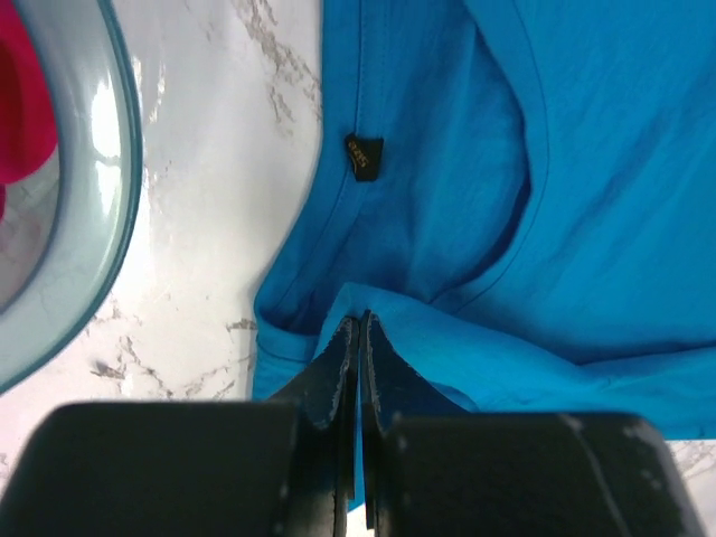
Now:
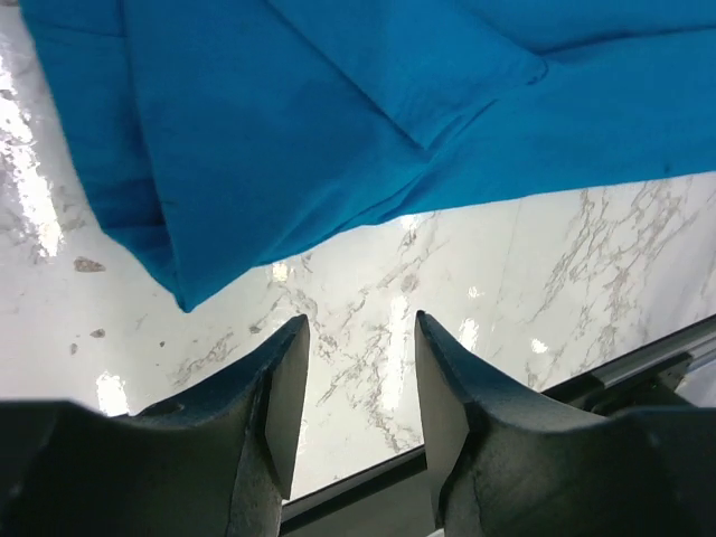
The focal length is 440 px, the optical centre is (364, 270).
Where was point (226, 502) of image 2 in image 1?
on the gripper
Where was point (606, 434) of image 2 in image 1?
on the gripper
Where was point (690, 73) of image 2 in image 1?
out of view
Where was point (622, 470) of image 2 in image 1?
on the gripper
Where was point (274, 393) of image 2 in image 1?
on the gripper
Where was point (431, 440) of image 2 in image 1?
on the gripper
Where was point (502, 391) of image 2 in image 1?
on the gripper
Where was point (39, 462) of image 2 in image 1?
on the gripper
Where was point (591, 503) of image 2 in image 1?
on the gripper
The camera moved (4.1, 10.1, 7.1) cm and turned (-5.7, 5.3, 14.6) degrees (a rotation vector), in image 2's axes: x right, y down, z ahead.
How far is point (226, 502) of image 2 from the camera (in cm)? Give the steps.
Match in image 1: it moves with the camera, so can't triangulate
Depth ~ 6.5 cm
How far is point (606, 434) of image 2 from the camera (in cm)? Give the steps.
Match in image 1: it moves with the camera, so can't triangulate
Depth ~ 3.8 cm
